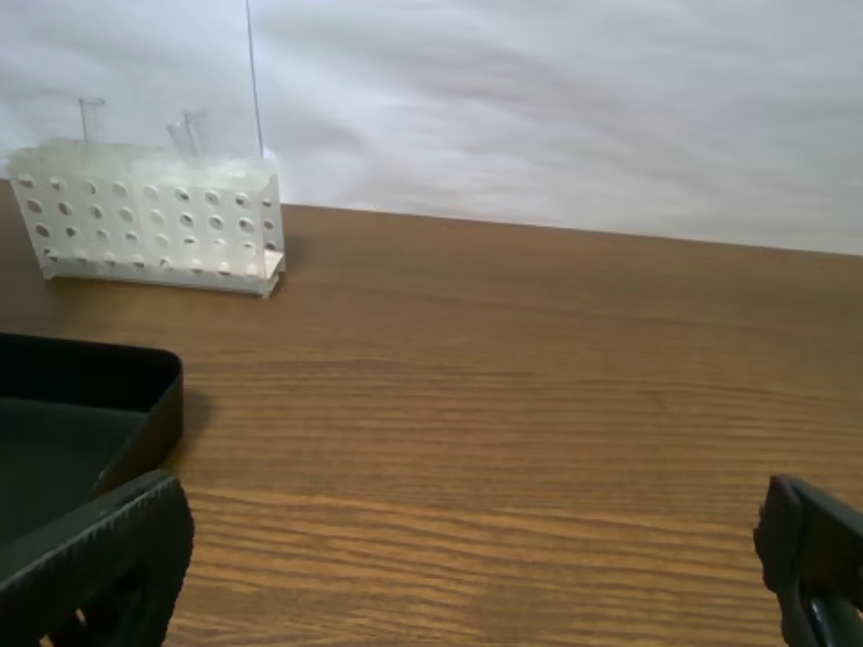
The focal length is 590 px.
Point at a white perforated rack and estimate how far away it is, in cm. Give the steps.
Position in the image: (141, 214)
Edges: (21, 205), (280, 227)
Size in the image = sqrt((280 - 21)**2 + (227 - 205)**2) = 260 px
Physical size ~ 18.5 cm
Distance from the camera = focal length * physical size / size in the image = 590 * 18.5 / 260 = 42.0 cm
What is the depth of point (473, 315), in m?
0.470
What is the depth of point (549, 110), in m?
0.565
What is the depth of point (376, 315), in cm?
45.8
